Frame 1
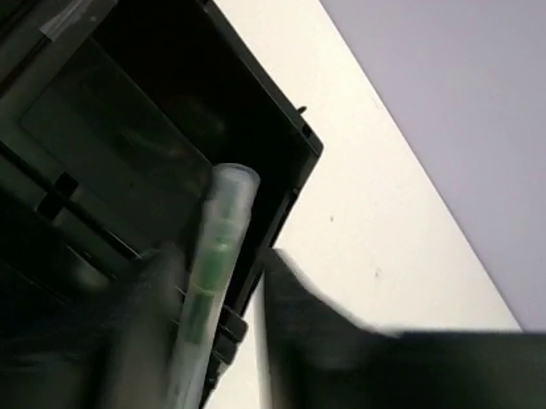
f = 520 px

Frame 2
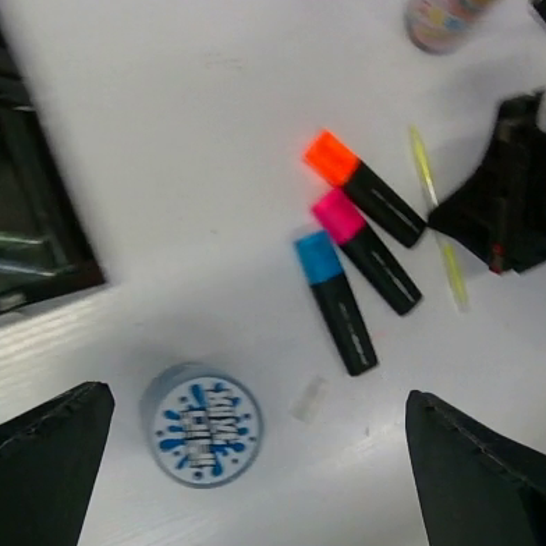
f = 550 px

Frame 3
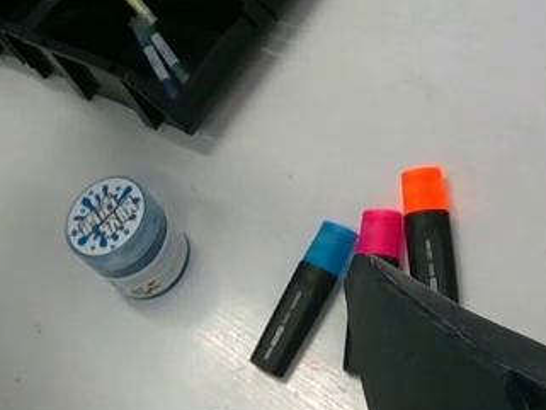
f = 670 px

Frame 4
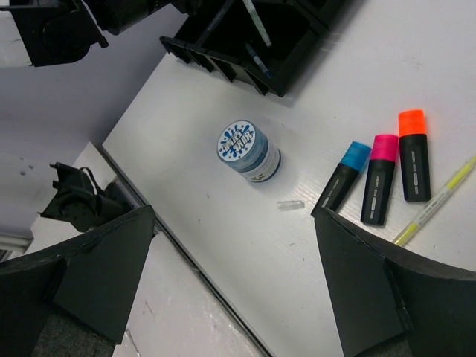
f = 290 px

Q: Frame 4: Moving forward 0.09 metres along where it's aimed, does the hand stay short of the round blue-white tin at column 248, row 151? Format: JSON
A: {"result": true}
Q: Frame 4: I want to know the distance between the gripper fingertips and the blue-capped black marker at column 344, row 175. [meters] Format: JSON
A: {"result_m": 0.230}
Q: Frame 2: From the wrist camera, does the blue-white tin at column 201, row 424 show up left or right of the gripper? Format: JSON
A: {"result": "left"}
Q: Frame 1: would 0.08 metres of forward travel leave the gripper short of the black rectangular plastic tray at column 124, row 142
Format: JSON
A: {"result": true}
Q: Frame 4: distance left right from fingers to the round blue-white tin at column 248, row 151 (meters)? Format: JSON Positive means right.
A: {"right_m": 0.009}
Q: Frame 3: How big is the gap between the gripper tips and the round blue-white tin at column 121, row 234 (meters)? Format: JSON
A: {"result_m": 0.286}
